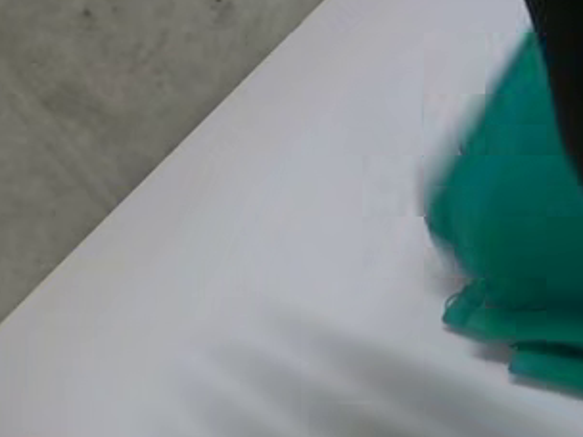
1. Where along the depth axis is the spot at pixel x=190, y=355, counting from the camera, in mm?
That's 403 millimetres.
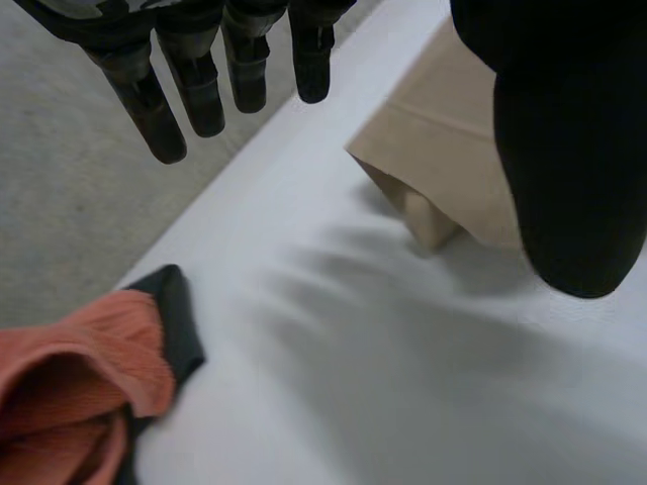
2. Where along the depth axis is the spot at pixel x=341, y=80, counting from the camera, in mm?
That's 519 millimetres.
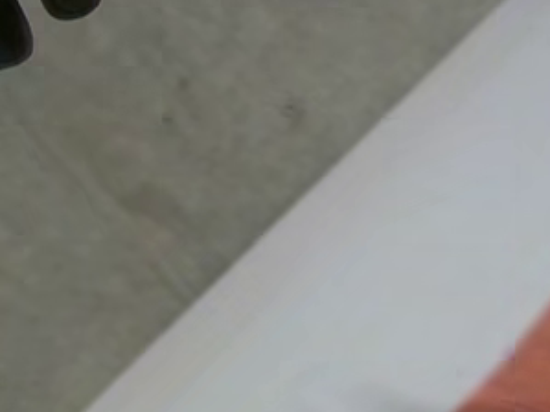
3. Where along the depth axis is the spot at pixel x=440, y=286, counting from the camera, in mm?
That's 393 millimetres.
